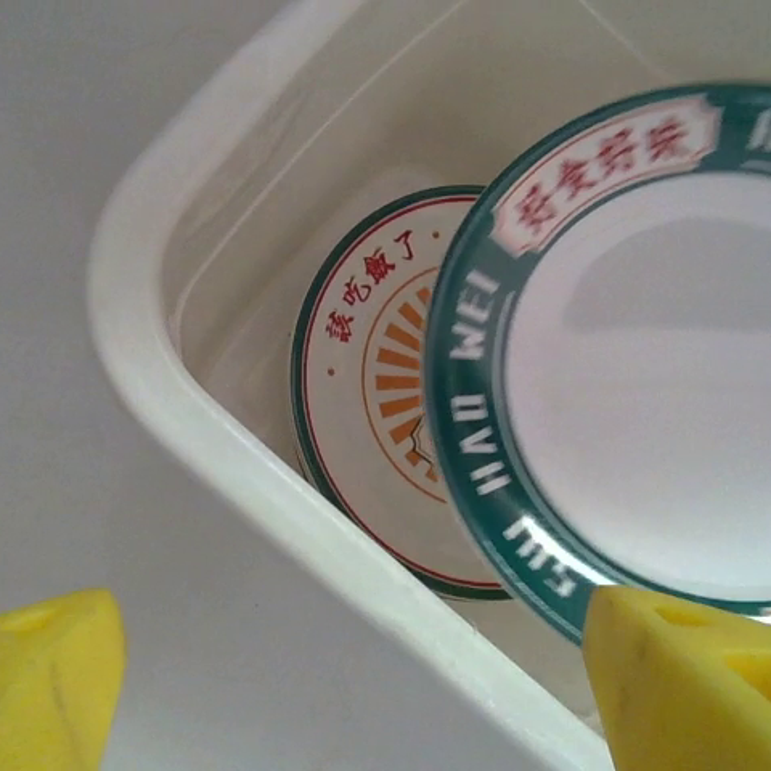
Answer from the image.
In the wrist-mounted camera's picture, how far above or below the tool's aim does the translucent white rectangular plastic bin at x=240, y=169 appear?
[A] up by 53 mm
[B] down by 53 mm
Answer: A
L/R offset to the plate at x=640, y=368 from the tips?
[A] left by 92 mm
[B] right by 92 mm
Answer: B
depth of the translucent white rectangular plastic bin
[A] 149 mm
[B] 73 mm
[C] 35 mm
[D] 17 mm
Answer: A
How far must you still advance to be level with the plate at x=640, y=368?
[A] 114 mm
[B] 180 mm
Answer: A
